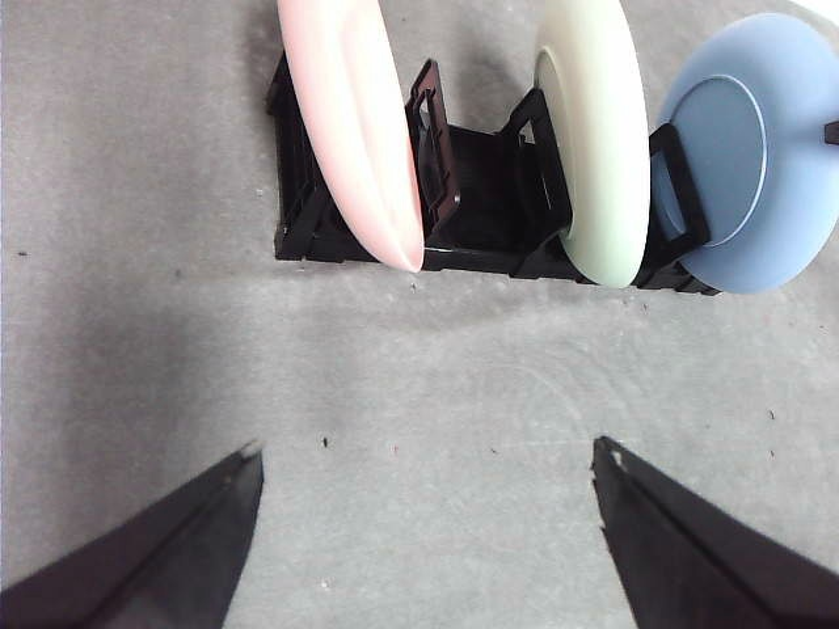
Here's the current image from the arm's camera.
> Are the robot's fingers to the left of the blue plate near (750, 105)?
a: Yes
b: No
a
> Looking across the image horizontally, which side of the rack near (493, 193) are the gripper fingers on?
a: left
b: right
a
